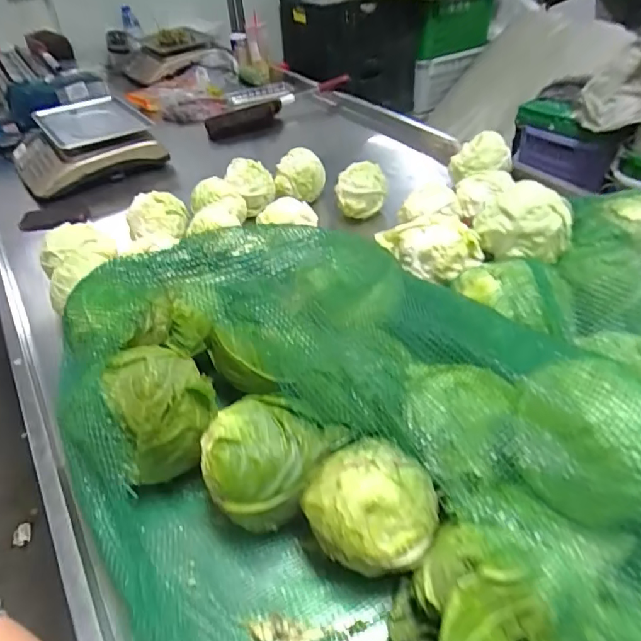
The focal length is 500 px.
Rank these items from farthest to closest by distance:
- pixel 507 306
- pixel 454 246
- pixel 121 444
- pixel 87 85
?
pixel 87 85
pixel 454 246
pixel 507 306
pixel 121 444

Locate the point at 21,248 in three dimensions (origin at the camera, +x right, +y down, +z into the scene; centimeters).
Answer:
(-70.9, -17.0, 118.8)

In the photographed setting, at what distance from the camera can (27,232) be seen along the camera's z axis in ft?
3.942

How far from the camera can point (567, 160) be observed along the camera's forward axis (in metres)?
2.303

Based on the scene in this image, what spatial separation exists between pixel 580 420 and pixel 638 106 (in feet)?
6.492

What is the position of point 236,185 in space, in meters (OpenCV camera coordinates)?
(-0.191, -0.305, 1.137)

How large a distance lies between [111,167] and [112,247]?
51.1 centimetres

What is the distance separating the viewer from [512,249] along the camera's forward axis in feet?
2.410

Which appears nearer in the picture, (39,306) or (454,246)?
(454,246)

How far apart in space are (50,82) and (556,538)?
1.904 metres

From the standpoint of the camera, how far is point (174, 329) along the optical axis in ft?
2.387

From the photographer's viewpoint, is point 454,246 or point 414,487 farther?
point 454,246

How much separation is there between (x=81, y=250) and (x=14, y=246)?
37.9 centimetres

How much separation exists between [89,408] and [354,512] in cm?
31.1

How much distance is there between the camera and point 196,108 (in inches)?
68.03

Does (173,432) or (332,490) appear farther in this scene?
(173,432)

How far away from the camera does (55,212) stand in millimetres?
1253

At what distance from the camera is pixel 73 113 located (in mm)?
1613

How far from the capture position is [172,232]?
3.344 ft

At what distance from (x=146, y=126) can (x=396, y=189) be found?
71.5 cm

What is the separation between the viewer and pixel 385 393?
1.915 feet

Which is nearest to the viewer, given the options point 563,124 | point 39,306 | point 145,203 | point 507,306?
point 507,306

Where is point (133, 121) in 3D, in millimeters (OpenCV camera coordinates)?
(-514, -544, 1383)
